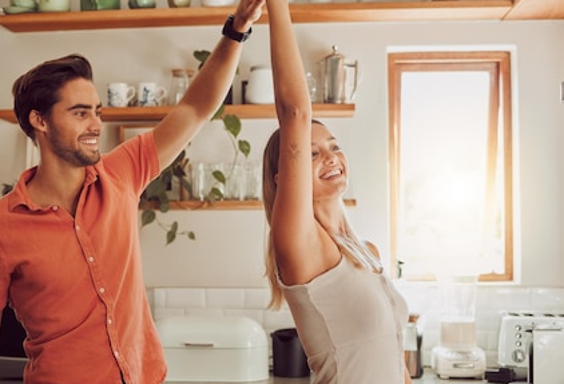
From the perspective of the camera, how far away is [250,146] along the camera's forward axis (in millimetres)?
3263

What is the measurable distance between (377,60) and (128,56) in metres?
1.00

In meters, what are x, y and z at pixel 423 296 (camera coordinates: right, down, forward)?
(0.55, 0.41, 3.23)

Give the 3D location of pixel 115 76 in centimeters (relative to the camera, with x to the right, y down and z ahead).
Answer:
(-67, -47, 333)

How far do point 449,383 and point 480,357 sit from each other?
16 cm

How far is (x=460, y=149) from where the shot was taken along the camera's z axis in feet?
11.3

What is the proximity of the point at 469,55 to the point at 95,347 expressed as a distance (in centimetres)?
205

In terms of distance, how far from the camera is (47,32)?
336 cm

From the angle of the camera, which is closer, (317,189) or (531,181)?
(317,189)

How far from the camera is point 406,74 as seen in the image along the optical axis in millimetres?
3412

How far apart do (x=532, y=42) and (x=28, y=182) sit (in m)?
2.10

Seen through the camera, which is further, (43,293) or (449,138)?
(449,138)

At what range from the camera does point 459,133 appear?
3.46 m

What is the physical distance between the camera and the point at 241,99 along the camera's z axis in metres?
3.25

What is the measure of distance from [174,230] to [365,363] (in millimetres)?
1668

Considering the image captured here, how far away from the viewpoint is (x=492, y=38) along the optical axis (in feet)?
10.7

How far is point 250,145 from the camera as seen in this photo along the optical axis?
10.7 ft

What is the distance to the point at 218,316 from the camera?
9.91ft

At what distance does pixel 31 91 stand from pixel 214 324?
47.5 inches

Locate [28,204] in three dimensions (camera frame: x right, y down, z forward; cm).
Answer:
(-60, 3, 192)

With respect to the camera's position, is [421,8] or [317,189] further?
[421,8]
